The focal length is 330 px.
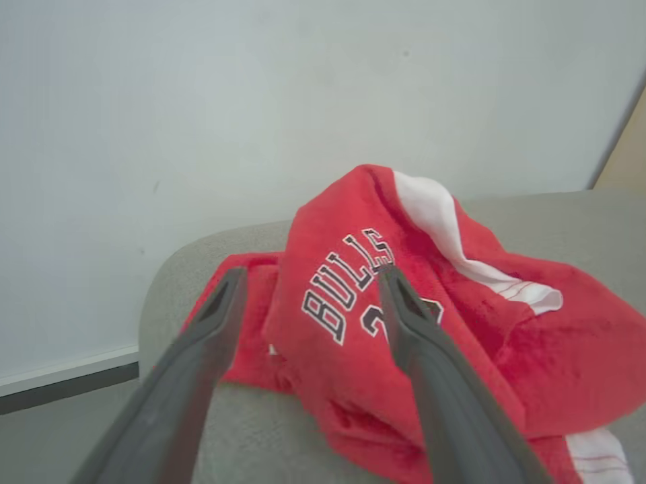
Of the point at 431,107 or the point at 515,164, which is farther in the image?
the point at 515,164

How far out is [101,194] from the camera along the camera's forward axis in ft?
1.287

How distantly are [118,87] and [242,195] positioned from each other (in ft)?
0.593

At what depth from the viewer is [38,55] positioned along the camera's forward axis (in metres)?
0.314

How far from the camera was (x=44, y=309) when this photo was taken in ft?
1.391

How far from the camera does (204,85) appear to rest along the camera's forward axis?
386 millimetres

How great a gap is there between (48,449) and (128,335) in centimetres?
17.6

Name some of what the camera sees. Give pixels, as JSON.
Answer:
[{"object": "clothing", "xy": [486, 349]}]

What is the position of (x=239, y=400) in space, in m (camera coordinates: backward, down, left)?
(-0.166, 0.082, 0.043)

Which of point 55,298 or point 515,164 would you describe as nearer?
point 55,298

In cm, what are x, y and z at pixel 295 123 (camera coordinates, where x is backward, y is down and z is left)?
(-45.2, -15.7, 3.5)

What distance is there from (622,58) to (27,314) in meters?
1.087

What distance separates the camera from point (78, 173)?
0.372 metres

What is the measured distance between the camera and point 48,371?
46.1 cm

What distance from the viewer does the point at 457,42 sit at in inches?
19.15

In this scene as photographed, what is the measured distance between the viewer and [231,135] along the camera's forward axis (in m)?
0.424

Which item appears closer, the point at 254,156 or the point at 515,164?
the point at 254,156

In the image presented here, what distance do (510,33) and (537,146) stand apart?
0.233m
